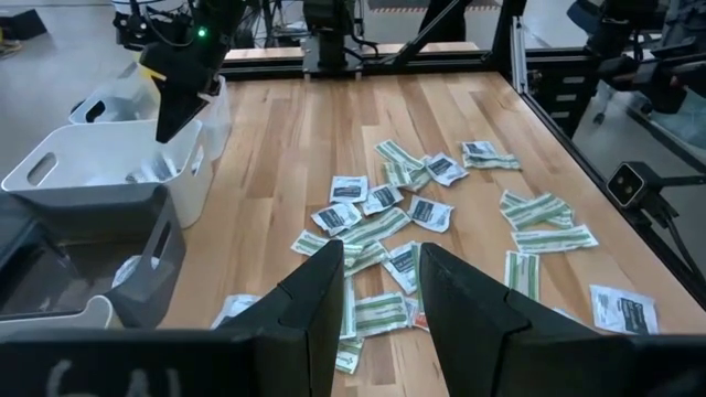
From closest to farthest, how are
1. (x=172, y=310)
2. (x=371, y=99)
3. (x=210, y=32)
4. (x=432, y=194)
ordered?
(x=172, y=310), (x=210, y=32), (x=432, y=194), (x=371, y=99)

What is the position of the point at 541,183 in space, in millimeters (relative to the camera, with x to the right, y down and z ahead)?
(259, -25, 496)

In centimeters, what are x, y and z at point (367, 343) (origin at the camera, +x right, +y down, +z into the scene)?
(1.2, 13.1, 32.9)

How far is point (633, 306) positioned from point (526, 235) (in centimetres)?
12.1

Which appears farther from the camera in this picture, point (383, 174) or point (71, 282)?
point (383, 174)

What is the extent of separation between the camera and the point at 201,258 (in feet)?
1.33

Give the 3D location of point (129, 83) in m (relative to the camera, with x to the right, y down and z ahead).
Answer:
(-0.391, -0.205, 0.612)

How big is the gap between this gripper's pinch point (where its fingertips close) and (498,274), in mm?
316

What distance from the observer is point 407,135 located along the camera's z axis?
591 millimetres

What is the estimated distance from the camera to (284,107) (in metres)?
0.67

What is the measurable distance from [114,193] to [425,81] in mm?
599

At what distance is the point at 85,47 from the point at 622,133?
452.8cm

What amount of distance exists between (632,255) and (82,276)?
0.62 m

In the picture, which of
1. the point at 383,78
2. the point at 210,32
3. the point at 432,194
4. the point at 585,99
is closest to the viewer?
the point at 210,32

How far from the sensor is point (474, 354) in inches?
2.80

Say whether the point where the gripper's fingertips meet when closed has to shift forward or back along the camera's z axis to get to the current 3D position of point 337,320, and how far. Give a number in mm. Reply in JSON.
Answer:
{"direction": "back", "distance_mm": 22}

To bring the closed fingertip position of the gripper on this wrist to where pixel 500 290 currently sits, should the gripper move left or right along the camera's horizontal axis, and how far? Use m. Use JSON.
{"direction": "right", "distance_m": 0.020}

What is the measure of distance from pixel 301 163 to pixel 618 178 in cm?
42.7

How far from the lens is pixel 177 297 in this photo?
1.210ft

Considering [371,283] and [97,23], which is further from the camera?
[97,23]

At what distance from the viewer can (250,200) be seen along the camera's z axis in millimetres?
479

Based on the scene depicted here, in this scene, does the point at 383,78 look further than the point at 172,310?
Yes

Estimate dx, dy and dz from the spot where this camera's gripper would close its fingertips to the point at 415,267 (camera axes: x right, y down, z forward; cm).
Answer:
(5.5, 5.3, 28.0)

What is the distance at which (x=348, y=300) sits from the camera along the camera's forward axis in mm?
354

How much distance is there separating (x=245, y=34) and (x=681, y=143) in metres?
2.71

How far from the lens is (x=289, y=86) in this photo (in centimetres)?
73.3

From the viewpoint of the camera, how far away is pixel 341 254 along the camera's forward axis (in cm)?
9.8
